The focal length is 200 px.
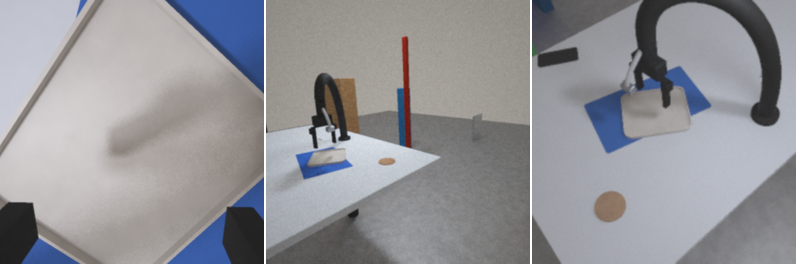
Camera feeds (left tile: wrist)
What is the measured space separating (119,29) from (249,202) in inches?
7.23

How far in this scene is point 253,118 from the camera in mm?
157

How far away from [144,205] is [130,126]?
0.248ft

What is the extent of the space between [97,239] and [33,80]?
0.511 ft

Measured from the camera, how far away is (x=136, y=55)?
150 millimetres

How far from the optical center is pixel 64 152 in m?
0.175

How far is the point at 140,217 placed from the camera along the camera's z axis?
0.188 m

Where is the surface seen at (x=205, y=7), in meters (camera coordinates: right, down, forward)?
(0.052, -0.087, 0.141)

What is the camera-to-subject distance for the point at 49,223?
0.196 meters

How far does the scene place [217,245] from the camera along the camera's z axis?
19.6 centimetres

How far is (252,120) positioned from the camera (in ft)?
0.516

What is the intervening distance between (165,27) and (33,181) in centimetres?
16.8

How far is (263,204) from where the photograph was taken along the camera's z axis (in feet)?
0.592

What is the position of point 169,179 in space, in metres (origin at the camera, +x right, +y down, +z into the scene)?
(0.033, 0.042, 0.176)

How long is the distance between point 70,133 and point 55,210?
0.077 meters

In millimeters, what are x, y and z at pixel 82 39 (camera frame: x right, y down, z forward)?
(-36, -67, 149)

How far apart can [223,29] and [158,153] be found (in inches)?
4.13

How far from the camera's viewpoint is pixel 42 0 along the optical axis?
0.483 feet
